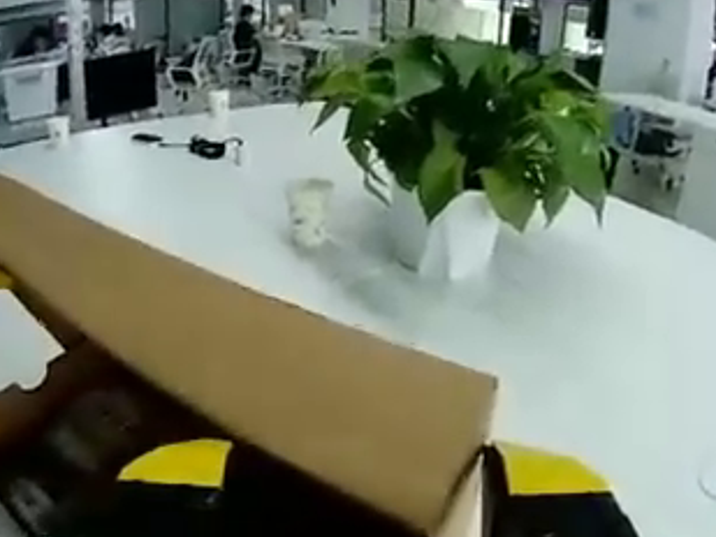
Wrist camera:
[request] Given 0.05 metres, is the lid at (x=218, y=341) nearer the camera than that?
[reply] No.
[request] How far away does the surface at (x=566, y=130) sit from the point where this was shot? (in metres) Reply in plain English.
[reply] Looks like 0.486 metres.
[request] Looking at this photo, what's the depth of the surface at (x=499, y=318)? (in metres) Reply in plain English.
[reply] I'd say 0.545 metres.
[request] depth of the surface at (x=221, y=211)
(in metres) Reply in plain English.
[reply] About 0.783 metres from the camera.
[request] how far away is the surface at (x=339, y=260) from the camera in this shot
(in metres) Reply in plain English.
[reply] Close to 0.653 metres.
